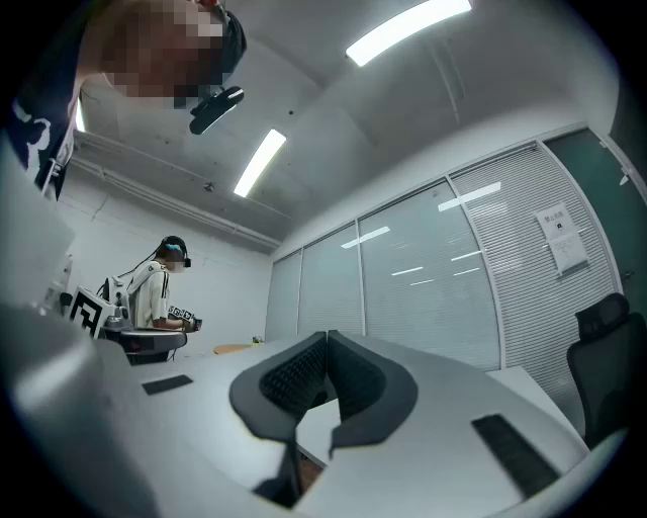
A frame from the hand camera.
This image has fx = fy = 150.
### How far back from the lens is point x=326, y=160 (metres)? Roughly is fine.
2.33

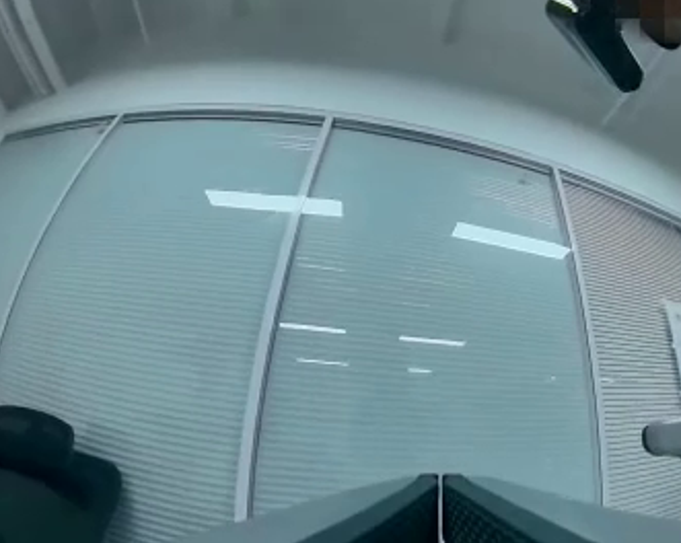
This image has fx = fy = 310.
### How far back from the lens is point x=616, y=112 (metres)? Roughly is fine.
1.66

